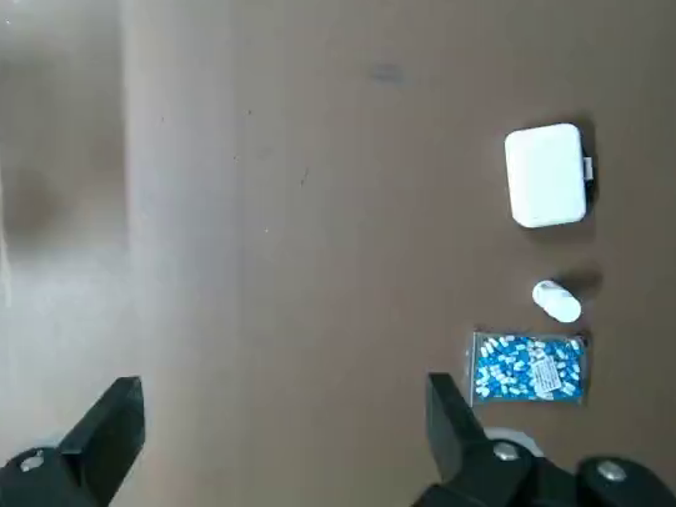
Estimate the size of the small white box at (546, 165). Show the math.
True size ~ 10.5 cm
Opposite edges: (542, 127), (554, 224)
Size in pixels = sqrt((554 - 542)**2 + (224 - 127)**2) = 98 px
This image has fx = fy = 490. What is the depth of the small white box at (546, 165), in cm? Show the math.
Depth = focal length * true size / size in pixels = 490 * 10.5 / 98 = 52.5 cm
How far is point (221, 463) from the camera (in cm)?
62.4
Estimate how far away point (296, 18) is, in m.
0.54
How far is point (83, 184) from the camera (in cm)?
58.0
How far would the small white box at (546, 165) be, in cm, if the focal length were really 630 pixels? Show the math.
Depth = focal length * true size / size in pixels = 630 * 10.5 / 98 = 67.5 cm
